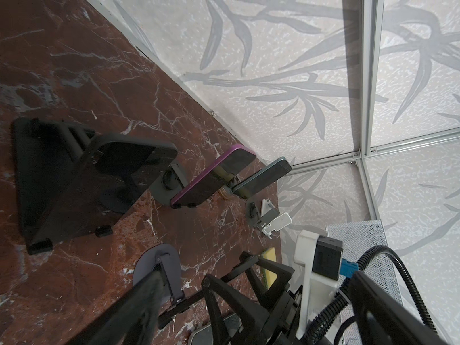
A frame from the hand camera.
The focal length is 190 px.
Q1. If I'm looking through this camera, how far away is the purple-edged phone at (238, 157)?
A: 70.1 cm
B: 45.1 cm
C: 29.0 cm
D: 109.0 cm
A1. C: 29.0 cm

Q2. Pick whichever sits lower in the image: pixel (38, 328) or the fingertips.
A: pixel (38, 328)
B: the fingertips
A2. A: pixel (38, 328)

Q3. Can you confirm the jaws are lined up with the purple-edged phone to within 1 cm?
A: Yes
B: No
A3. B: No

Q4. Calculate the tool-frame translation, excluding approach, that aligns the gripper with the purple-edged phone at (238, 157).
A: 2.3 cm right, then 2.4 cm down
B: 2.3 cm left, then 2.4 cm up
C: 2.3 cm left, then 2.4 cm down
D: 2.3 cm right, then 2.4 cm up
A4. C: 2.3 cm left, then 2.4 cm down

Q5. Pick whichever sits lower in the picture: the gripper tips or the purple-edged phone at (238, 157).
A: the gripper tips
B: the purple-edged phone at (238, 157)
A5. A: the gripper tips

